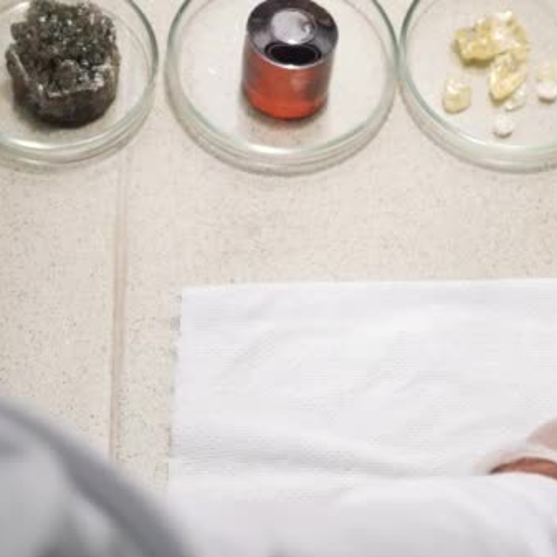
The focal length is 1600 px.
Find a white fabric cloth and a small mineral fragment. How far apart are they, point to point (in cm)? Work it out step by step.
White fabric cloth: at (412, 372), depth ≈ 66.1 cm
Small mineral fragment: at (491, 38), depth ≈ 71.5 cm
Difference across the image ≈ 15.0 cm
Depth difference = 71.5 − 66.1 = 5.4 cm
Straight-line distance = √(difference across the image² + depth difference²) = √(15.0² + 5.4²) = 15.9 cm
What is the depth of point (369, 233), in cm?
68.6
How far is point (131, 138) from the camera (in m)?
0.696
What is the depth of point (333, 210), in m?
0.689
